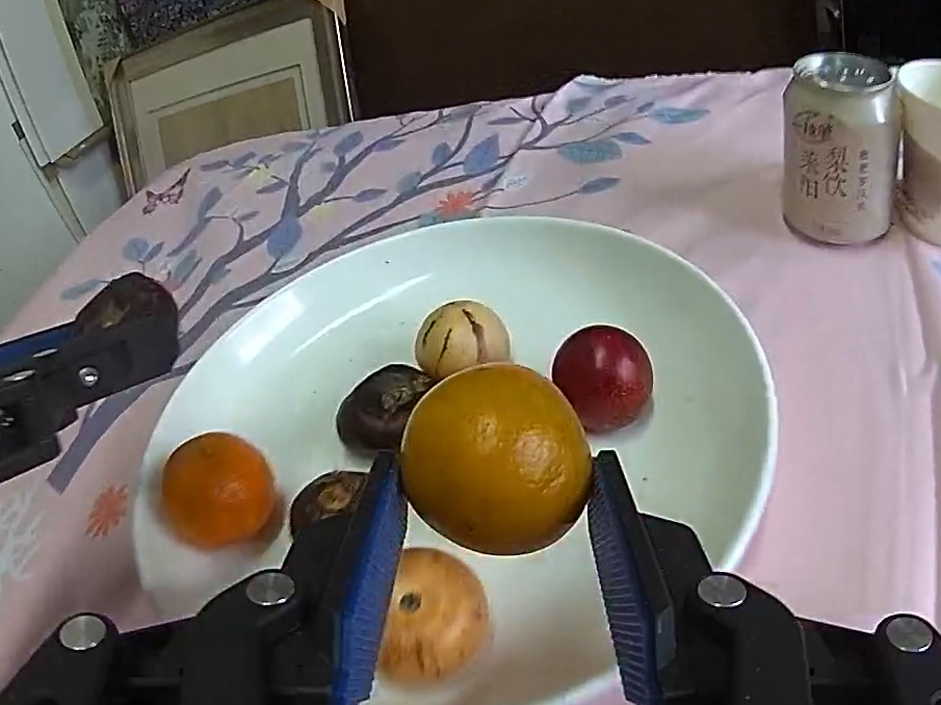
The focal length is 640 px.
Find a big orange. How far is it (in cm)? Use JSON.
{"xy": [497, 464], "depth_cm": 10.8}
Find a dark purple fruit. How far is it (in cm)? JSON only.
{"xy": [370, 422], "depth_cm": 24.7}
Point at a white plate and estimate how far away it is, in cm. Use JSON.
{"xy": [278, 375], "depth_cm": 30.3}
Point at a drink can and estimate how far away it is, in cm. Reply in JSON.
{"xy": [838, 98], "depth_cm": 26.3}
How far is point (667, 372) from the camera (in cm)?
25.6
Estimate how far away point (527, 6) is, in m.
1.00
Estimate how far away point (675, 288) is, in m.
0.27
